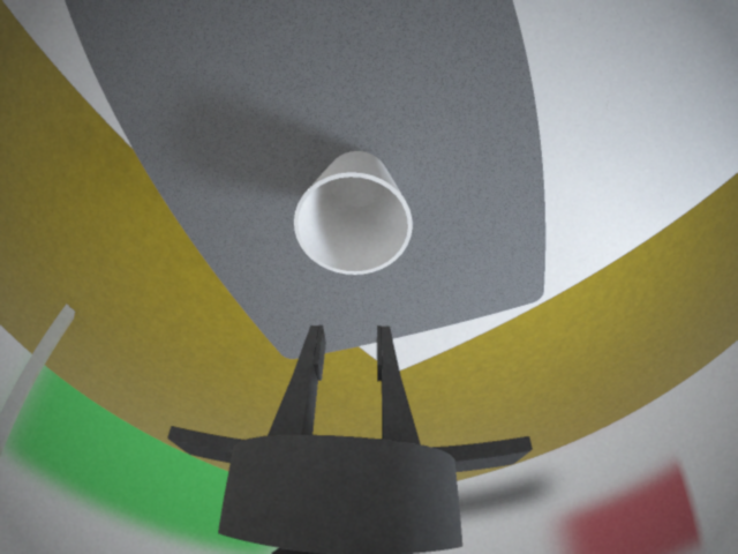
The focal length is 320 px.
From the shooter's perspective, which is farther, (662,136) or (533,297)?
(533,297)

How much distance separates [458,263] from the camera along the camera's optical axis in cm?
35.6

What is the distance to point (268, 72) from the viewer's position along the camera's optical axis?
223 mm

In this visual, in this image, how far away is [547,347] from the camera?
1748 millimetres

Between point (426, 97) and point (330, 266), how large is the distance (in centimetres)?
16.7

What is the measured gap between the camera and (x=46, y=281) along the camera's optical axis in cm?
142.3

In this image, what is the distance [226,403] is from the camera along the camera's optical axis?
88.07 inches

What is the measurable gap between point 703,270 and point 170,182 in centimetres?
278.9

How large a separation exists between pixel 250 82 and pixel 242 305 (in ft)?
0.917

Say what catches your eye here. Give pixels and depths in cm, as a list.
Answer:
- cup (353, 216): 29.6 cm

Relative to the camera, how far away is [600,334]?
1.688 m

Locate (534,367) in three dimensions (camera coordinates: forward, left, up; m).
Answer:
(1.886, -1.123, -0.614)

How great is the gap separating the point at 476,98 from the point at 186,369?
93.01 inches

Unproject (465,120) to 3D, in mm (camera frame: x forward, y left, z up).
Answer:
(252, -87, 141)

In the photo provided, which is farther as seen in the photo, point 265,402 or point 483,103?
point 265,402

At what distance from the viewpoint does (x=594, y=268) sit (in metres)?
0.358

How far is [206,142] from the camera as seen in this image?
0.858ft
